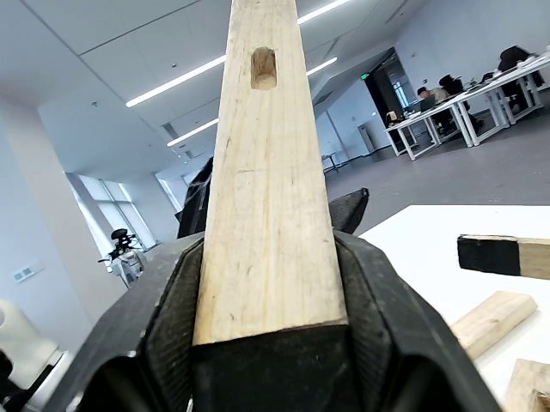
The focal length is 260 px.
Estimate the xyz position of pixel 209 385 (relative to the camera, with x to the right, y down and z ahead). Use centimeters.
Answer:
(-1.5, 4.0, 6.5)

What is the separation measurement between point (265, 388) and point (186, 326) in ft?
0.08

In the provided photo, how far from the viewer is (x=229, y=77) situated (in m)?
0.12

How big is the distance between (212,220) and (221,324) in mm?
33

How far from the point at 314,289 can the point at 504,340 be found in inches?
13.10

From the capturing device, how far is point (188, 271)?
72mm

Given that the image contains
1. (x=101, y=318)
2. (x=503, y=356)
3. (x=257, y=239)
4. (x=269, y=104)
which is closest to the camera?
(x=101, y=318)

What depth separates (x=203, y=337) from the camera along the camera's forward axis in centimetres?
6.8

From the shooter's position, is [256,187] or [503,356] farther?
[503,356]

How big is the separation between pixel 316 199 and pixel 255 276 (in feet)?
0.11

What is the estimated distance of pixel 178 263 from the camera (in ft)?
0.23

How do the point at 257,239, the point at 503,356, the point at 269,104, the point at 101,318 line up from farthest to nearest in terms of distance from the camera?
1. the point at 503,356
2. the point at 269,104
3. the point at 257,239
4. the point at 101,318

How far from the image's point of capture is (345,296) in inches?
2.81

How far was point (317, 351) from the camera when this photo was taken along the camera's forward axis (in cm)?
6.5

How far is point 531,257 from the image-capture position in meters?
0.12

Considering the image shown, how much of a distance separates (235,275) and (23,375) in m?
0.27

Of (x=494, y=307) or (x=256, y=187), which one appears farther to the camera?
(x=494, y=307)

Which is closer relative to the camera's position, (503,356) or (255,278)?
(255,278)

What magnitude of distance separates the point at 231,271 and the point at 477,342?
32.3cm

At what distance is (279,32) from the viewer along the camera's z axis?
0.13 m

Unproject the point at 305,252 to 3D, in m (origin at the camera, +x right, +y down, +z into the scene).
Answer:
(0.010, 0.009, 0.077)

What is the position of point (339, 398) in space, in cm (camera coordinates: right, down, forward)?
(1.6, 4.2, 6.2)

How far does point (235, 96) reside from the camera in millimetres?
110
